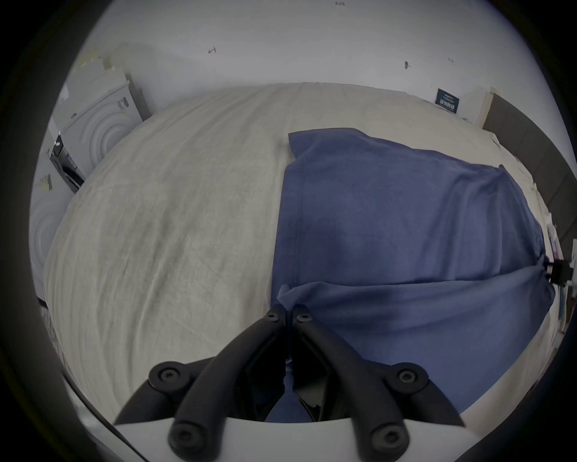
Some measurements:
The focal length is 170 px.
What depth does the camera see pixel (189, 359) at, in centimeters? 9.2 centimeters.
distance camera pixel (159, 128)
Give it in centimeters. 38.5 centimeters.
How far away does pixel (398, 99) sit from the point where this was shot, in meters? 0.416 meters.
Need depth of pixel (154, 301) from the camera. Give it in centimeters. 11.6 centimeters.
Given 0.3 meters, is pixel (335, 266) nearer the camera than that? Yes.
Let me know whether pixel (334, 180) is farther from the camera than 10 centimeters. Yes.
